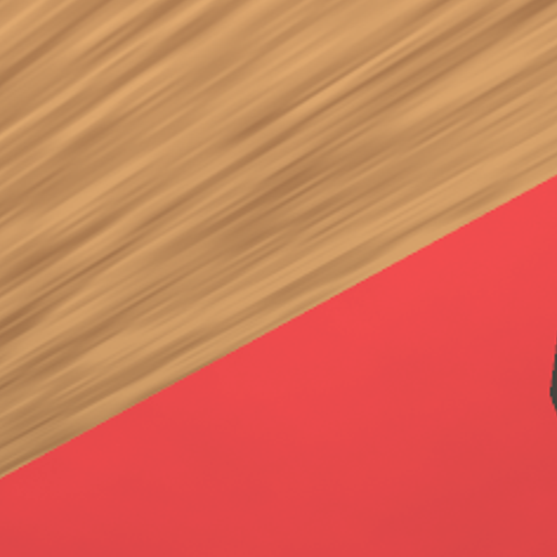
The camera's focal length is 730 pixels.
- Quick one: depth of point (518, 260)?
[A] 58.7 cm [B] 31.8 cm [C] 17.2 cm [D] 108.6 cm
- C
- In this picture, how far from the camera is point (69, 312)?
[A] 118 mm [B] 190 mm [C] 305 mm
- B
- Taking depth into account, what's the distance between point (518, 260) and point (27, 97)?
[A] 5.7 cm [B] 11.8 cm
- B
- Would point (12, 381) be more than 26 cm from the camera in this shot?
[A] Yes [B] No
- B
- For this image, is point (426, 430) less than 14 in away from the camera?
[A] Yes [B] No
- A
